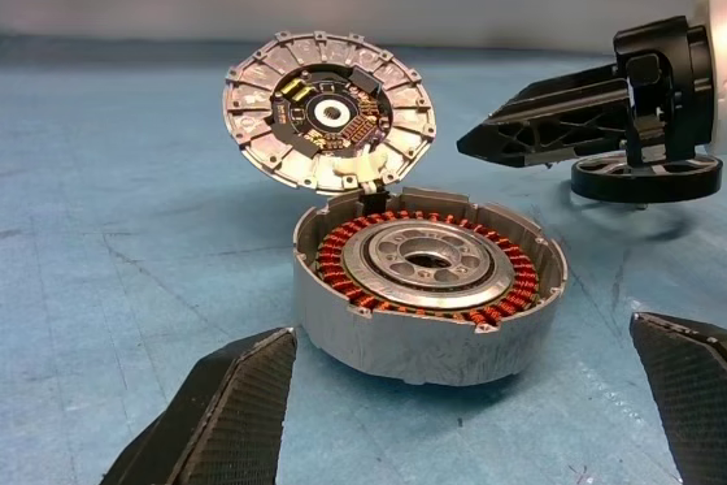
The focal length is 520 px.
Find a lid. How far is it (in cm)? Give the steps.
Location: (325, 109)
Edges: (223, 113), (432, 113)
Size in the image = 432 − 223 = 209 px
Real size ≈ 8.9 cm
Depth = focal length × real size / size in the image = 520 × 8.9 / 209 = 22.1 cm
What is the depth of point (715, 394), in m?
0.077
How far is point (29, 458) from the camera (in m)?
0.131
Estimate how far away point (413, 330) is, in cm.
14.8
